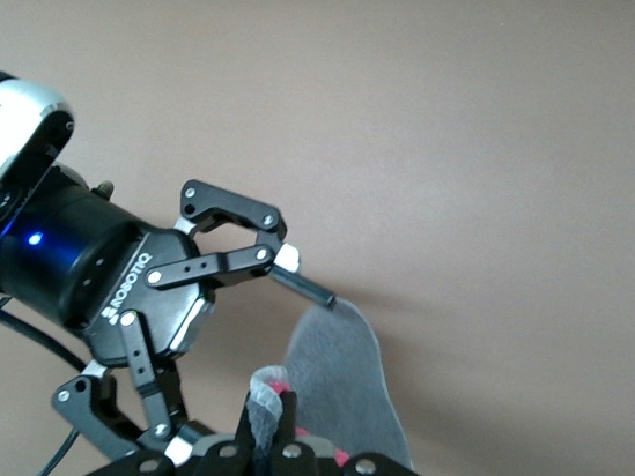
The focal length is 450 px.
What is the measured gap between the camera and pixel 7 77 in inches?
7.32

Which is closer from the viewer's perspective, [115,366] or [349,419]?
[349,419]

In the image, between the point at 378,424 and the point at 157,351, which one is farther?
the point at 157,351

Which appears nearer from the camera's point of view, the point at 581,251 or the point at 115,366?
the point at 115,366

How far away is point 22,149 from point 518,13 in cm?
45.8

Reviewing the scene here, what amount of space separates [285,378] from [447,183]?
13.49 inches

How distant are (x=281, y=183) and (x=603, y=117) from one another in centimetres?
31.8

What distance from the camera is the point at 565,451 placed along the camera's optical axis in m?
0.40

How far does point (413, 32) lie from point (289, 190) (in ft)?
0.69

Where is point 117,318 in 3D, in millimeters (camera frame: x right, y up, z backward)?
(-101, -40, -219)

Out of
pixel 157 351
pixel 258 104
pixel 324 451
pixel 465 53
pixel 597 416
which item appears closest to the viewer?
pixel 324 451

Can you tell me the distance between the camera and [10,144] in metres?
0.18

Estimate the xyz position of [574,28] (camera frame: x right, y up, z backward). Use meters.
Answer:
(0.243, 0.199, -0.437)

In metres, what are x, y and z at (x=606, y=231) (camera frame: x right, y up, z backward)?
(0.263, 0.006, -0.412)

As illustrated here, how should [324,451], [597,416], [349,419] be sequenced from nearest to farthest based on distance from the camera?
[324,451], [349,419], [597,416]

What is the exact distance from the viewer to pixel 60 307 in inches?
8.25

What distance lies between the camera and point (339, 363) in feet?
0.63

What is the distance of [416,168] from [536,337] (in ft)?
0.65

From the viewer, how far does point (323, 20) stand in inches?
19.92

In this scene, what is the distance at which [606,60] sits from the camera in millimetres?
427

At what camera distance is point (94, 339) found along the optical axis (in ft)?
0.71

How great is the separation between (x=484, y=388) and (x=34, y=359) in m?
0.54

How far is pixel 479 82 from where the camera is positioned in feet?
1.49
